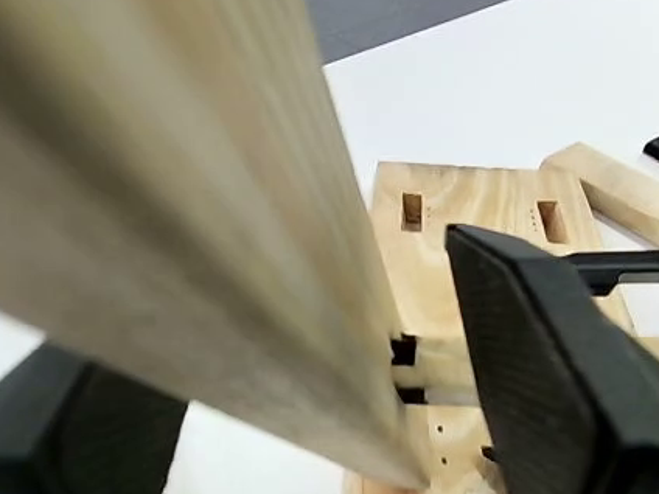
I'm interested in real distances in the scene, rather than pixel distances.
**Question:** how far apart the spot at pixel (x=509, y=249) and the spot at pixel (x=249, y=0)
**Answer:** 5.5 cm

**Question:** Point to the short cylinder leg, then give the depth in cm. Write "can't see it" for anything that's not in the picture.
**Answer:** can't see it

**Question:** Locate the held leg with one point. Write "can't see it" for anything that's not in the picture.
**Answer:** (x=95, y=107)

